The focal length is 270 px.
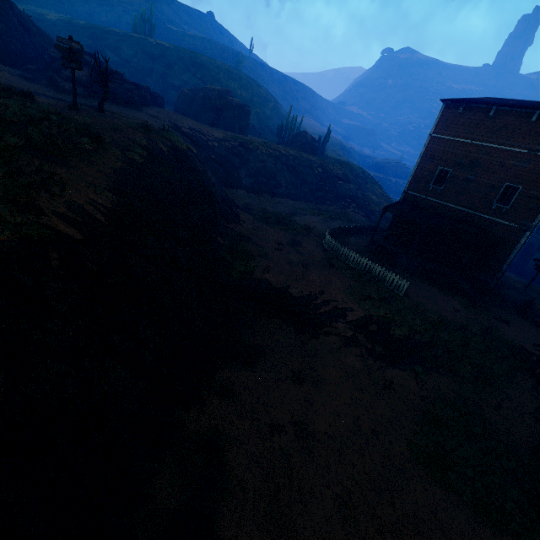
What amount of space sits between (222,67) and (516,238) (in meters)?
63.3

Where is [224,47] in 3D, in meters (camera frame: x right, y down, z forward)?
(-12.36, -59.75, 72.56)

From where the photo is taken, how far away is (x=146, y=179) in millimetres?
12484

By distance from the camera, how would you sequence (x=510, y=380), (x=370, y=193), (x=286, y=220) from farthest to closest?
(x=370, y=193)
(x=286, y=220)
(x=510, y=380)

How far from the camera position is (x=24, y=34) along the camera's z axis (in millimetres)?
27141

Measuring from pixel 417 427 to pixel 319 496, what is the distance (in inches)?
205

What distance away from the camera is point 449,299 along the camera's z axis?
16.9m

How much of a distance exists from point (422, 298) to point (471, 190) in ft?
26.7

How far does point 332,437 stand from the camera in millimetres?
9305

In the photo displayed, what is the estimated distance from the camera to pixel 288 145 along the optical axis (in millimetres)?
43781

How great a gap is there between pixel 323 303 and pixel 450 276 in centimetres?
982

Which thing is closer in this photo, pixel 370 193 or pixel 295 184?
pixel 295 184

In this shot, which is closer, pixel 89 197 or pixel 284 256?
pixel 89 197

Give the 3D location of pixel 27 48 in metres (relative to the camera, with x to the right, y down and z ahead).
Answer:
(-24.47, -22.34, 27.23)

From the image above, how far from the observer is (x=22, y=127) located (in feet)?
33.0

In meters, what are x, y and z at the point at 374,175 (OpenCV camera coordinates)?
(28.51, -25.97, 73.88)

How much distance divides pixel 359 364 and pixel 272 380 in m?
4.42

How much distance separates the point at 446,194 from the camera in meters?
19.0

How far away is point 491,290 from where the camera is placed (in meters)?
20.4

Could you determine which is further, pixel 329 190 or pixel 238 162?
pixel 329 190

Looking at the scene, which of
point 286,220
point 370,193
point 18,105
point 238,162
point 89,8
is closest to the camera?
point 18,105

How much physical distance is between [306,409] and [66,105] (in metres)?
21.1

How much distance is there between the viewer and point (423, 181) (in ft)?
65.3
